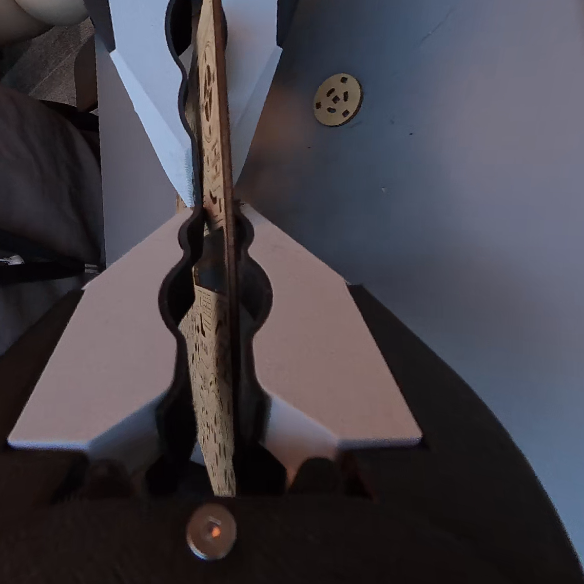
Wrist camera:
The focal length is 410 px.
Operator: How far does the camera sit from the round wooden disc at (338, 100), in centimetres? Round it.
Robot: 21 centimetres
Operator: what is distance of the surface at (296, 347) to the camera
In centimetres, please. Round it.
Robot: 8 centimetres
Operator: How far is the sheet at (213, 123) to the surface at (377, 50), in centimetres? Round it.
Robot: 12 centimetres
